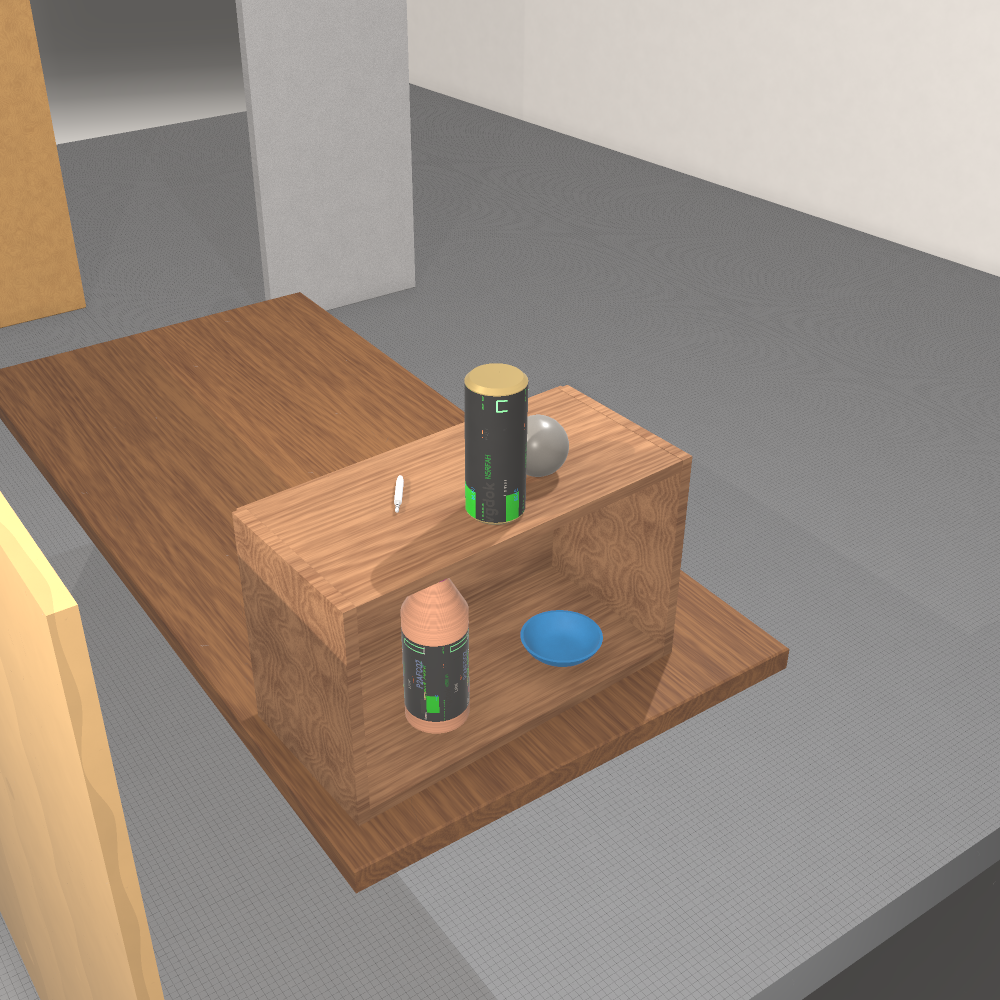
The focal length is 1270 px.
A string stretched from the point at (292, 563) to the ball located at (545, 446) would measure 0.8 ft.
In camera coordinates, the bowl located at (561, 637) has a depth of 4.4 ft.
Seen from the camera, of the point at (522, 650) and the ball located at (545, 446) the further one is the point at (522, 650).
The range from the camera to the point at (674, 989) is 6.3 ft.
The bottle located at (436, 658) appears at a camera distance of 3.8 ft.
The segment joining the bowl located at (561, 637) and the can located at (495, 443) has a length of 1.1 ft.
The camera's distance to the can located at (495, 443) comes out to 3.5 ft.
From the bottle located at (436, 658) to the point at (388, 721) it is 0.3 ft.
